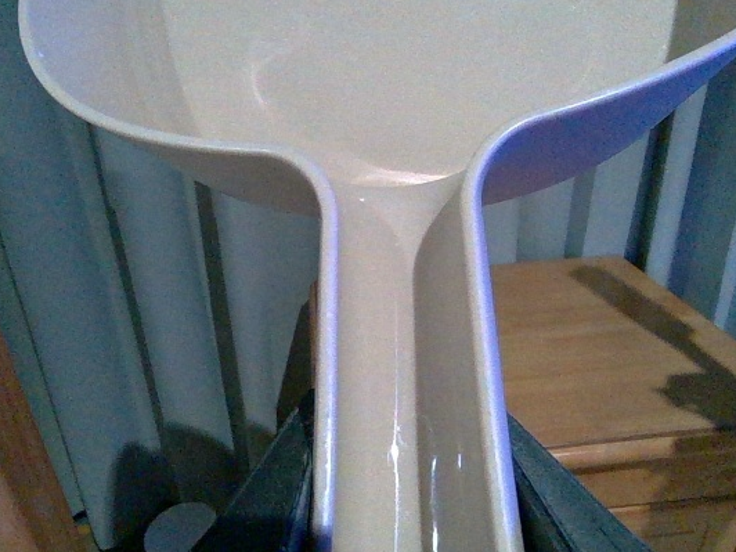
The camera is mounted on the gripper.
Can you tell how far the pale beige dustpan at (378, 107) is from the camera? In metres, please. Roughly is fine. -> 0.18 m
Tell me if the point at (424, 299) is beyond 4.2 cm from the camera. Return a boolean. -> True
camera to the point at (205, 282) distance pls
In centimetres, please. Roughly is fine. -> 83 cm
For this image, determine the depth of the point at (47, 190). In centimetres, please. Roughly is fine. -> 73 cm
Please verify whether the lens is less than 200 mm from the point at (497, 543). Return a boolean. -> True
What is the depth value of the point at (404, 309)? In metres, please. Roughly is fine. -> 0.11 m
